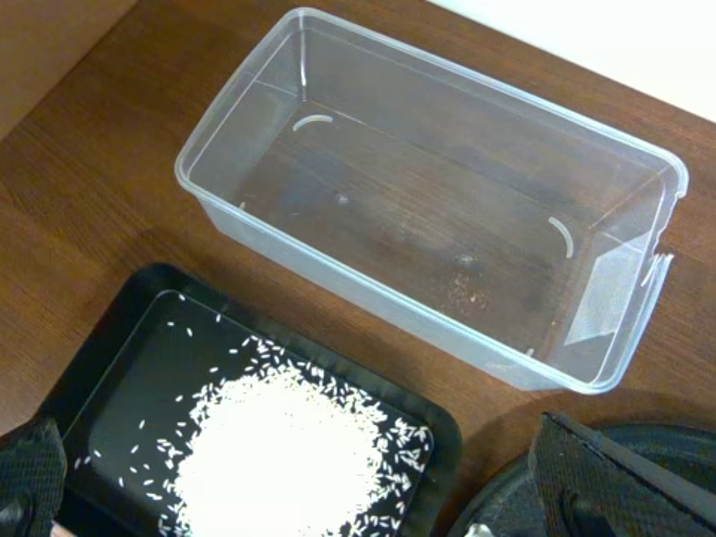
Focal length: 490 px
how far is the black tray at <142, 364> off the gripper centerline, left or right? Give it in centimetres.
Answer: Left 12.7 cm.
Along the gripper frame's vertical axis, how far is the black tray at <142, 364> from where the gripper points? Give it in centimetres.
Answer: Down 16.6 cm.
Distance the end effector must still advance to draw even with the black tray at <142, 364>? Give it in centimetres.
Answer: 24.4 cm.
